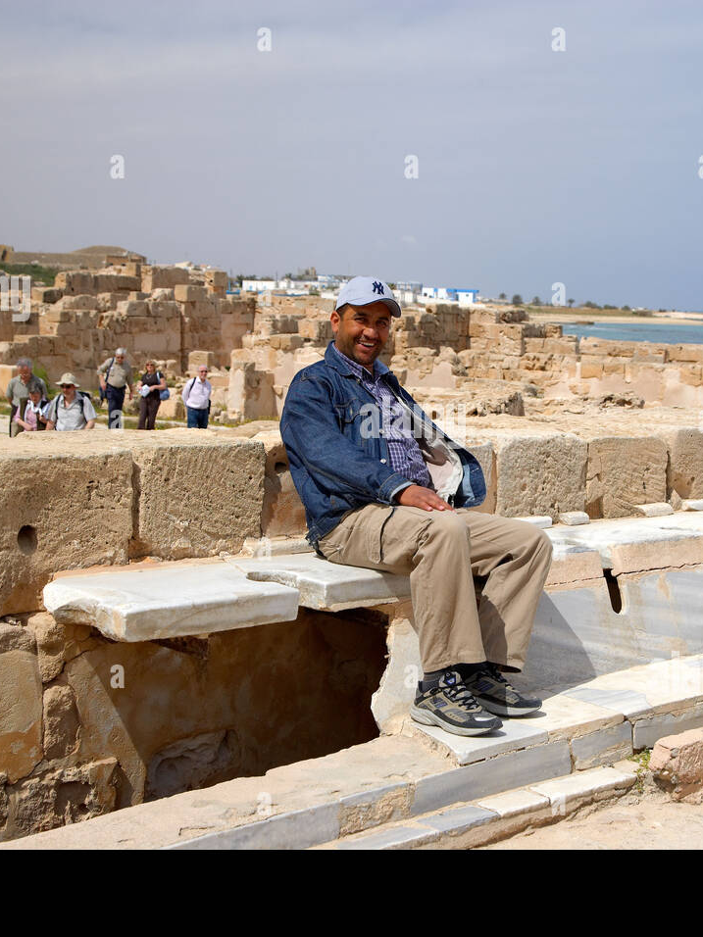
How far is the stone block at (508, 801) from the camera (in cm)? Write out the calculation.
Edge pixels: (485, 809), (544, 796)
Real size ≈ 20.7 cm
Apparent size = sqrt((544 - 485)^2 + (809 - 796)^2) = 60 px
Focal length ≈ 1070 px
Distance from the camera = focal length * real size / apparent size = 1070 * 20.7 / 60 = 369.1 cm
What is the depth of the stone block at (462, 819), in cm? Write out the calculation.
Edge pixels: (417, 821), (498, 816)
Real size ≈ 26.5 cm
Apparent size = sqrt((498 - 417)^2 + (821 - 816)^2) = 81 px
Distance from the camera = focal length * real size / apparent size = 1070 * 26.5 / 81 = 350.1 cm
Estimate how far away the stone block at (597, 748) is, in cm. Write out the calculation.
Edge pixels: (571, 756), (632, 736)
Real size ≈ 24.8 cm
Apparent size = sqrt((632 - 571)^2 + (756 - 736)^2) = 64 px
Distance from the camera = focal length * real size / apparent size = 1070 * 24.8 / 64 = 414.6 cm
